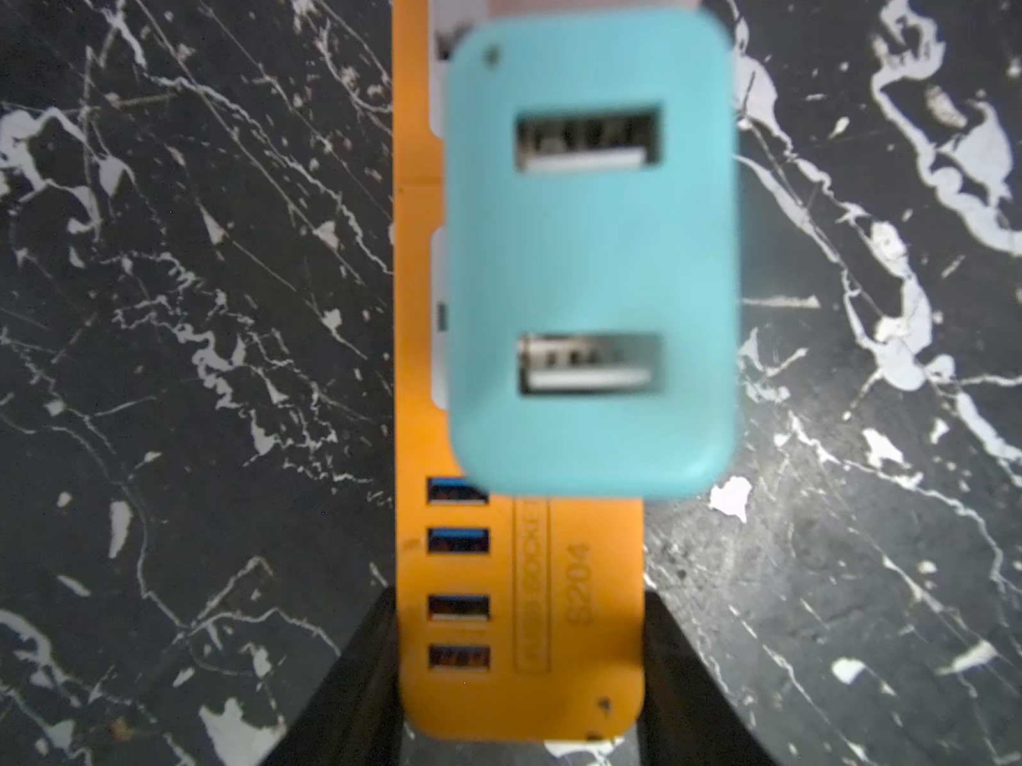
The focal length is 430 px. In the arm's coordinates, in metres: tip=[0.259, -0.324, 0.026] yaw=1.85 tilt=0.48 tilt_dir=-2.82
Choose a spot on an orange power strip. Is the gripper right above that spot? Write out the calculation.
Orange power strip: pixel (589, 637)
Spot straight below the gripper: (525, 618)
Offset right in the picture ≈ 0.012 m
Offset up in the picture ≈ 0.006 m (as if seen from straight overhead; perspective puts the point's pixel below the landing spot)
Picture right, in the arm's axes = (cos(yaw), sin(yaw)) = (cos(1.85), sin(1.85)) = (-0.276, 0.961)
Picture up, in the arm's axes = (-sin(yaw), cos(yaw)) = (-0.961, -0.276)
Move = offset right × picture right + offset up × picture up = 0.012 × (-0.276, 0.961) + 0.006 × (-0.961, -0.276) = (-0.009, 0.010) m
Target = tip + move = (0.259, -0.324) + (-0.009, 0.010) = (0.250, -0.314) m
Length of the move = √((-0.009)² + 0.010²) = 0.013 m
Lined up (within 0.02 m)? 0.013 < 0.02, so yes
